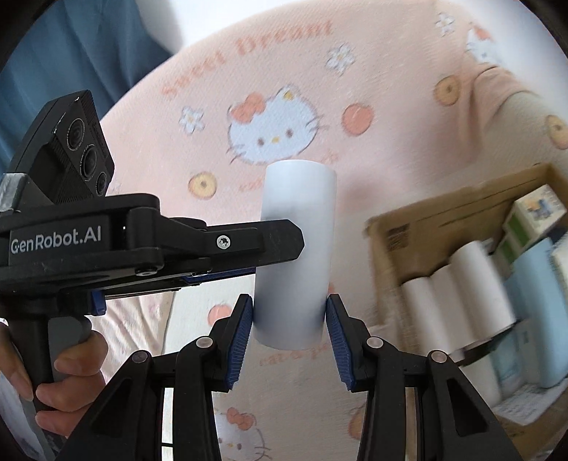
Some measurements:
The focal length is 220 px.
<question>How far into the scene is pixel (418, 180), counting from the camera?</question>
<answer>~15.1 inches</answer>
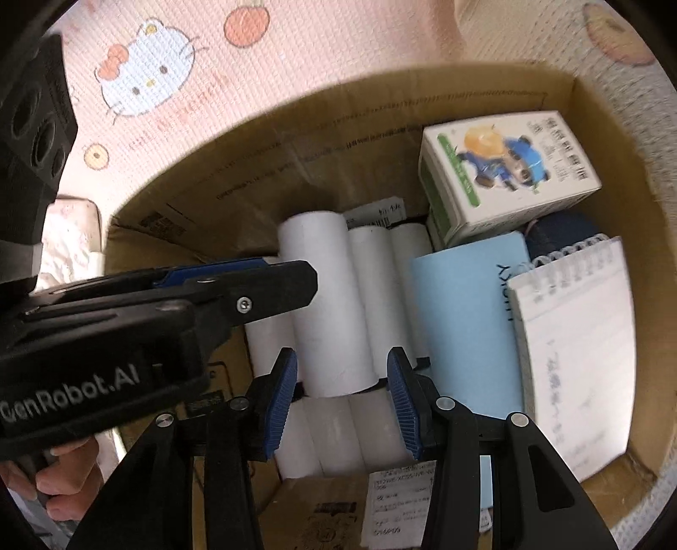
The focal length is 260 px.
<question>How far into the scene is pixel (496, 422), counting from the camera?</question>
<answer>~2.6 inches</answer>
